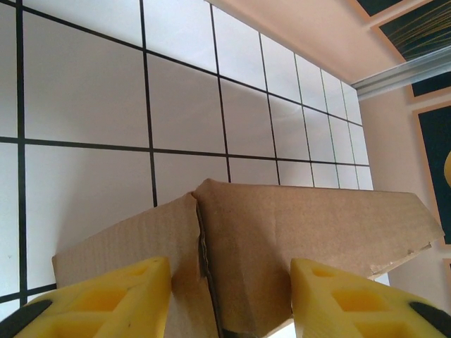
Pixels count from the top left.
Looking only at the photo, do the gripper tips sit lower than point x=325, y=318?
No.

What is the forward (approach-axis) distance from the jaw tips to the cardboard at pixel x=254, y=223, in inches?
It's 0.4 in.

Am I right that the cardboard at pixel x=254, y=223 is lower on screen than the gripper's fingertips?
No.

